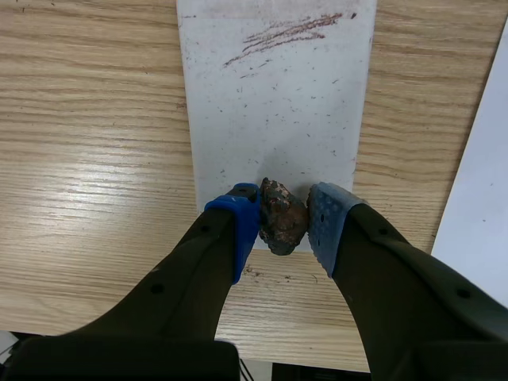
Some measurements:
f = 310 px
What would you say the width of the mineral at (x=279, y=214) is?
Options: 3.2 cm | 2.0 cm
2.0 cm
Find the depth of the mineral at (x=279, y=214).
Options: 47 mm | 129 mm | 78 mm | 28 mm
129 mm
